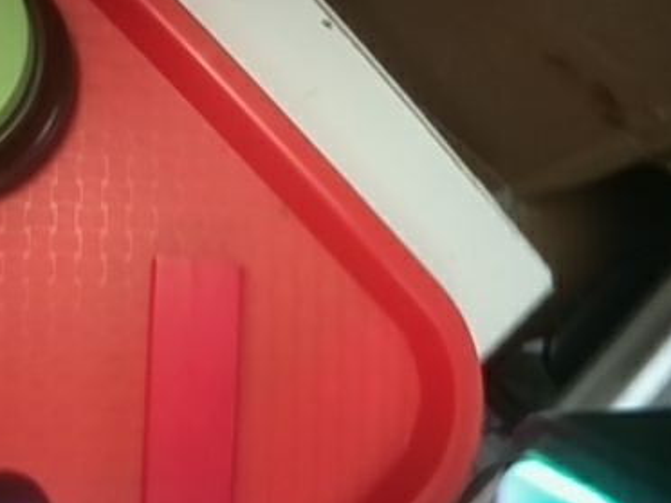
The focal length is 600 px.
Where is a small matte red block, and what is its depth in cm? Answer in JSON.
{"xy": [195, 307], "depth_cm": 20.6}
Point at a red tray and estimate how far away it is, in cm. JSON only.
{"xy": [2, 310], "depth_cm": 20.1}
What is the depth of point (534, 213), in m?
0.23
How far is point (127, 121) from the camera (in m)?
0.21
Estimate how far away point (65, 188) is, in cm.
20.5
